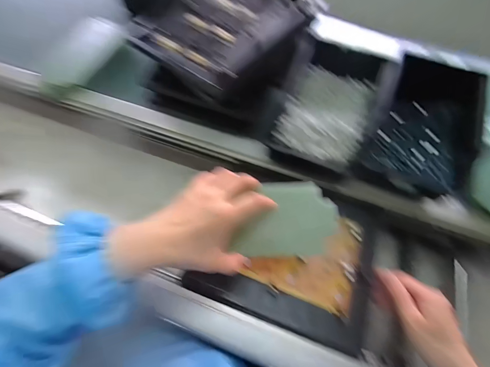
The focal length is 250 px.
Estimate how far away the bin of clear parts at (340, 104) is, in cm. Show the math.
Opposite edges: (355, 50), (303, 164)
Actual span ≈ 22.0 cm
Span in pixels = √((355 - 303)² + (164 - 50)²) = 125 px
Distance from the camera = focal length × actual span / span in pixels = 250 × 22.0 / 125 = 44.0 cm
